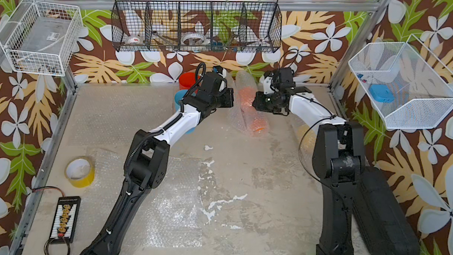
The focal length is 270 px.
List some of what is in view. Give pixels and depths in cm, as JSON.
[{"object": "blue object in basket", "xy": [382, 93], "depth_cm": 83.4}, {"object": "black wire basket", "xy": [160, 21], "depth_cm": 101.9}, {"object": "white tape roll in basket", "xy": [192, 35], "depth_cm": 100.0}, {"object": "white wire basket", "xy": [42, 37], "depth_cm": 87.5}]
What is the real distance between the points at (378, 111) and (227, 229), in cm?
55.0
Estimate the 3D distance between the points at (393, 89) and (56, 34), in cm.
107.8
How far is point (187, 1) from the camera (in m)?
0.929
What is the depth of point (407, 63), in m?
0.844
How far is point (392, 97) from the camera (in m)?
0.828
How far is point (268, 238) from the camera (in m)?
0.834
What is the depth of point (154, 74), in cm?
122.9
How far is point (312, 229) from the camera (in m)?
0.847
